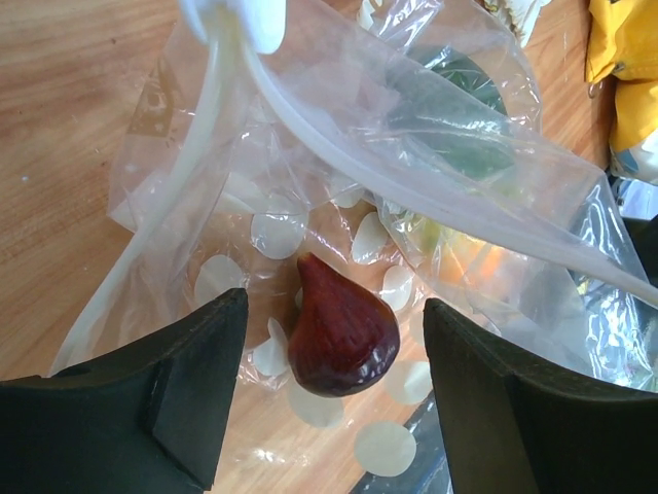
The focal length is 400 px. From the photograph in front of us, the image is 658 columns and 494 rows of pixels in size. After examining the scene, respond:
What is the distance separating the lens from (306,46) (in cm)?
16.5

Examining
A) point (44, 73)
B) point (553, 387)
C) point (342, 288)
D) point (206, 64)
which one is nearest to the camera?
point (553, 387)

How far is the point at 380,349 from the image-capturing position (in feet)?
0.542

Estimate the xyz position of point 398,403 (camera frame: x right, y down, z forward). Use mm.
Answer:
(43, 105, 276)

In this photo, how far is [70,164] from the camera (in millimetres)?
120

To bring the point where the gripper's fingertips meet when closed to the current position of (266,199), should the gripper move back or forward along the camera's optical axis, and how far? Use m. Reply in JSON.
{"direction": "forward", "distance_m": 0.019}

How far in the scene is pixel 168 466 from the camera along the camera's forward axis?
82 mm

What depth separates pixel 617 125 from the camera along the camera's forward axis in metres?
0.422

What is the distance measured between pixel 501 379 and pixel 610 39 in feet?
1.338

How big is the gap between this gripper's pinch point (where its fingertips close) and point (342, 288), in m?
0.026

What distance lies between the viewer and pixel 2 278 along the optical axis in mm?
115

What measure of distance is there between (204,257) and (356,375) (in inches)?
2.99

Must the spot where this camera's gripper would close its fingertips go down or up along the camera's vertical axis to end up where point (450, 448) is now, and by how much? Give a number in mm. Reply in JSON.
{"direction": "down", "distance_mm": 35}

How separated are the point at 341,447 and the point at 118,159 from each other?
7.94 inches

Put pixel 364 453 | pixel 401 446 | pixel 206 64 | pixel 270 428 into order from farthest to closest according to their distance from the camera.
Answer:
pixel 401 446
pixel 364 453
pixel 270 428
pixel 206 64

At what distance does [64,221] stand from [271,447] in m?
0.144

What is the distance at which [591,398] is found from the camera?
0.052 m

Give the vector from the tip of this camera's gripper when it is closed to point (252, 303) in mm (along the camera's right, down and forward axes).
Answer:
(-35, 4, 26)

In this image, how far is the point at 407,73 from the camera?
199 mm

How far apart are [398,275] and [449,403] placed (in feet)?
0.441

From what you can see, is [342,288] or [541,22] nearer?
[342,288]

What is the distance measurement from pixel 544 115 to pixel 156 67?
31.4 cm

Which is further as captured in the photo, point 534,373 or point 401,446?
point 401,446

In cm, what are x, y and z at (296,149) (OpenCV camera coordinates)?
(-1.7, -4.3, 17.2)

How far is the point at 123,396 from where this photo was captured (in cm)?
6.4

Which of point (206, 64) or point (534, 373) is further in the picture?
point (206, 64)

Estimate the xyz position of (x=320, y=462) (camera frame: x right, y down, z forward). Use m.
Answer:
(-0.009, 0.123, 0.232)
